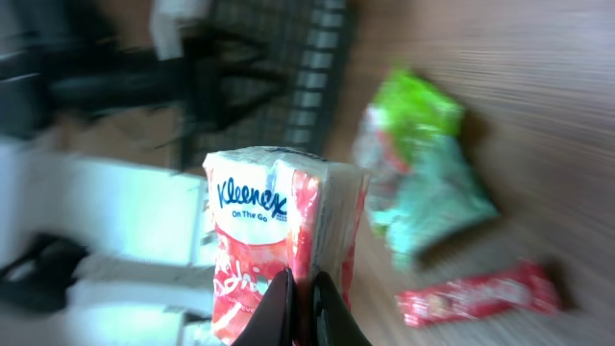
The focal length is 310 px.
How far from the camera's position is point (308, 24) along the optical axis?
0.54 m

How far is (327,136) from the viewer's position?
61.3 centimetres

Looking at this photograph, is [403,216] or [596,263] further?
[403,216]

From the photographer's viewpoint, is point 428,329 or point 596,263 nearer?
point 596,263

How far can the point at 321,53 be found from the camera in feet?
1.84

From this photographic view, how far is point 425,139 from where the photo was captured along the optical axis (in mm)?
288

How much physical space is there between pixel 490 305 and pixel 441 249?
0.226ft

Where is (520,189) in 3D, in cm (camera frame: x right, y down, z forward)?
(15.5, 1.3, 22.2)

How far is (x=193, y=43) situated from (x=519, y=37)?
0.915ft

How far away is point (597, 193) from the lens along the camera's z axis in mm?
178

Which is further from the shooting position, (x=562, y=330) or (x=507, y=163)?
(x=507, y=163)

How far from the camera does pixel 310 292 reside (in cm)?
8.8

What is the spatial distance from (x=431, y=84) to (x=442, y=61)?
24 millimetres

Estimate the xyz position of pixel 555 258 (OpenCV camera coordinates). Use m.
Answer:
(0.158, 0.054, 0.193)

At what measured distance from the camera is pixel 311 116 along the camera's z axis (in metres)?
0.60

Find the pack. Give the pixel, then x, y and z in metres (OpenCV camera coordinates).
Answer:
[279, 231], at (-0.008, 0.019, 0.099)

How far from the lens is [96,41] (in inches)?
10.75

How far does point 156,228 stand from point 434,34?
8.562 ft
